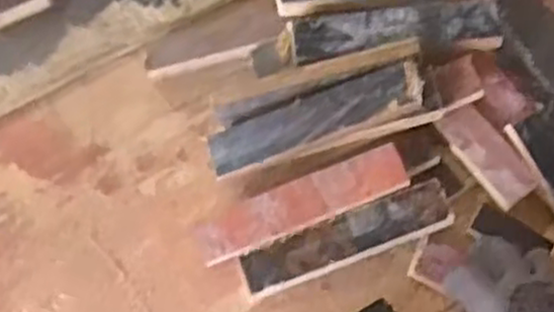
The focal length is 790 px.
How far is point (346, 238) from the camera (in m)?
0.59
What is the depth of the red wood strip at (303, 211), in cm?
59.6
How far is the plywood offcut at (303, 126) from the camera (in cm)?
60.8
